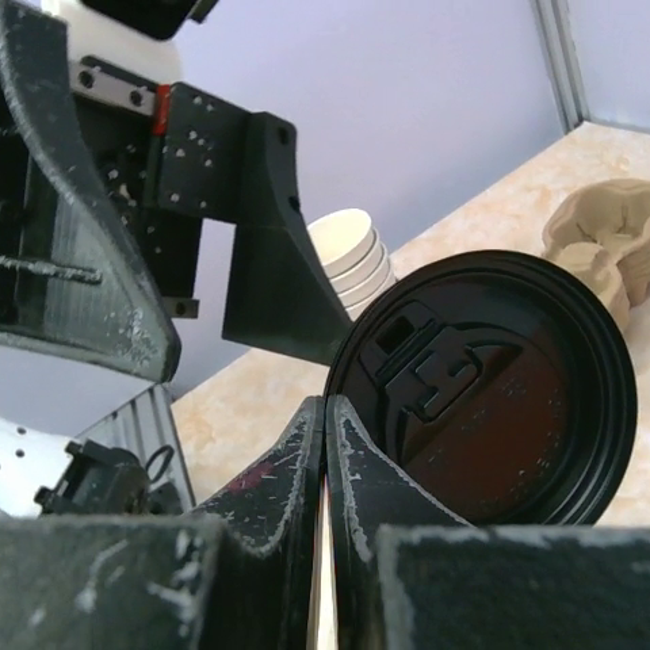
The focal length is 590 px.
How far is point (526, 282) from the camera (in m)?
0.170
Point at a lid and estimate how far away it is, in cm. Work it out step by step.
Pixel: (484, 371)
Opposite edges: (390, 289), (618, 484)
Span in the image = sqrt((618 - 390)^2 + (484 - 289)^2) = 300 px
Actual span: about 8.9 cm
Distance from the camera = focal length * actual span / span in the image = 590 * 8.9 / 300 = 17.5 cm
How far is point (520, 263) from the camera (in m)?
0.166
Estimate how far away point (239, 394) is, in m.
0.725
